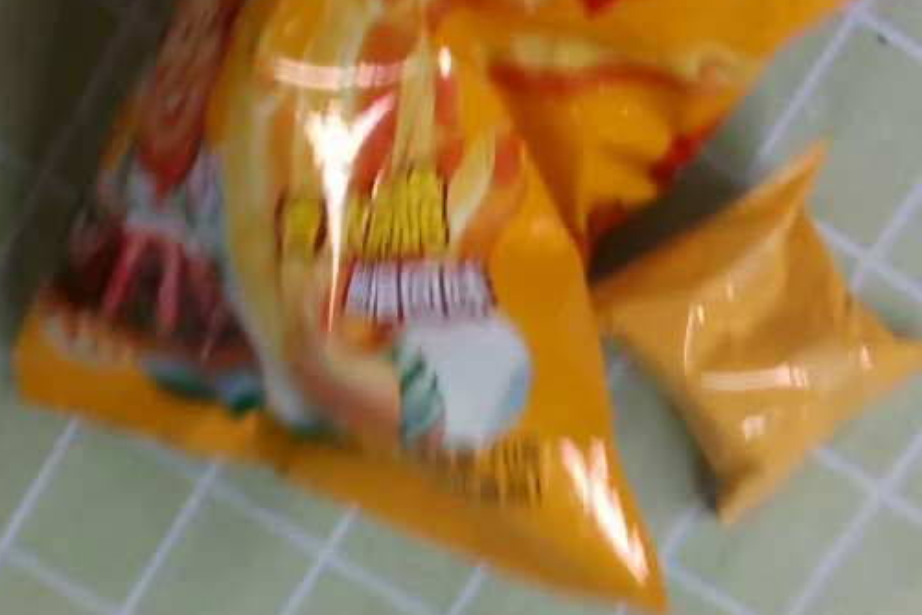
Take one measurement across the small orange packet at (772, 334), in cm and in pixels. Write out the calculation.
True span ~ 6.0 cm
Edge pixels: (704, 223), (831, 432)
Span in the image = sqrt((831 - 704)**2 + (432 - 223)**2) = 245 px
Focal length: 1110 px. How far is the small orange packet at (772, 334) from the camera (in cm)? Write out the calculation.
Distance = focal length * true span / span in the image = 1110 * 6.0 / 245 = 27.2 cm
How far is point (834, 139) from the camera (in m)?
0.279
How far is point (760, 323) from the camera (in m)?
0.261
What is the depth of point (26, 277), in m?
0.302
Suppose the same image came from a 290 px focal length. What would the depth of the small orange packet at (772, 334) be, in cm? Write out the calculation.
Distance = focal length * true span / span in the image = 290 * 6.0 / 245 = 7.1 cm
